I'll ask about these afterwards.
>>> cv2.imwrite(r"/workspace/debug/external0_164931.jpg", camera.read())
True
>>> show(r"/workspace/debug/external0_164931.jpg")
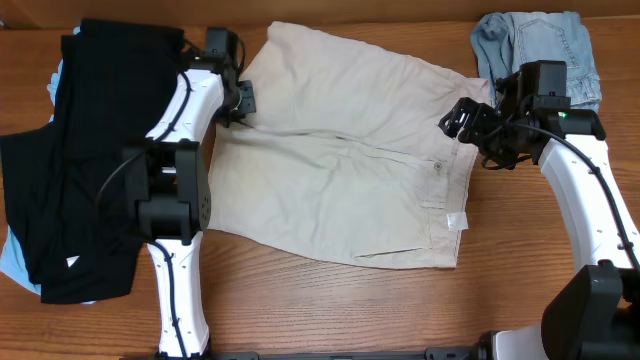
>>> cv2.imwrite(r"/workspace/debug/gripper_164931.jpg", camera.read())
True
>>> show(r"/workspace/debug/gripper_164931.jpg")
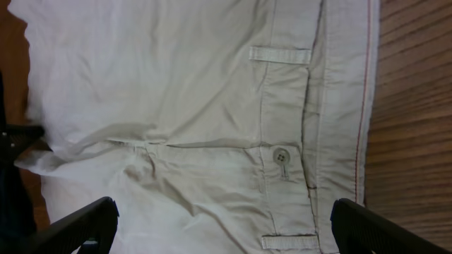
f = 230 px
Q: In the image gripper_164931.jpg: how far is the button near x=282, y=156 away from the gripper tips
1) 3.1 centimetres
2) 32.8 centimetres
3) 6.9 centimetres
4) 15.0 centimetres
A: 4
